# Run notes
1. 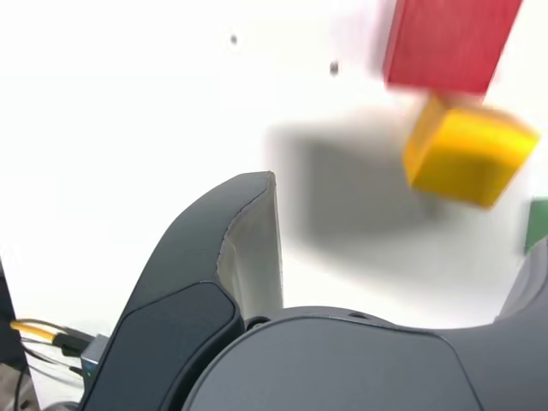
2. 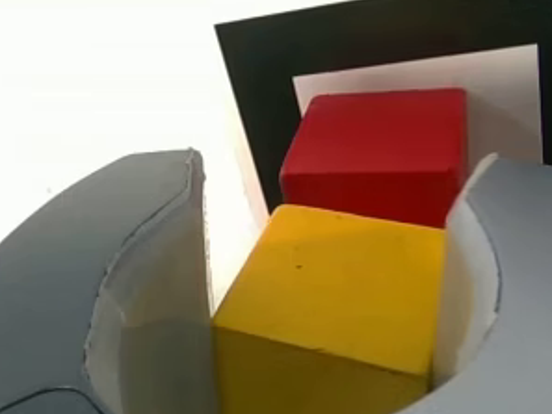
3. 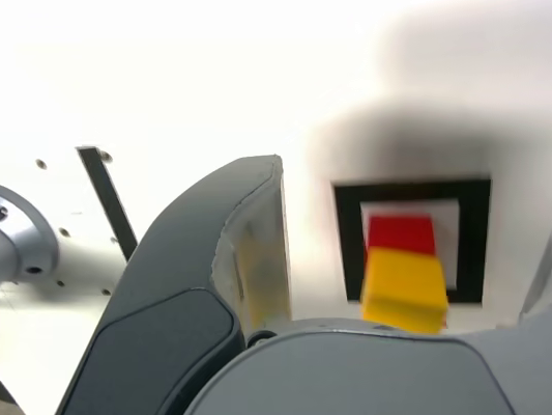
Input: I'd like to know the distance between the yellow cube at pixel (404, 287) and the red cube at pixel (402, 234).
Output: About 4.7 cm
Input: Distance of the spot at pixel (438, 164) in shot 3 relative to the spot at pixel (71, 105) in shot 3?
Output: About 25.4 cm
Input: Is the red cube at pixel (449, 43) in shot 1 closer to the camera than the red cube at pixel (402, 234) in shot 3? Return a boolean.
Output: True
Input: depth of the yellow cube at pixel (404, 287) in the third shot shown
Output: About 21.6 cm
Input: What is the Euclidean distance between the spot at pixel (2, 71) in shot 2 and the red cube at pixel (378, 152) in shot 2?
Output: About 12.4 cm
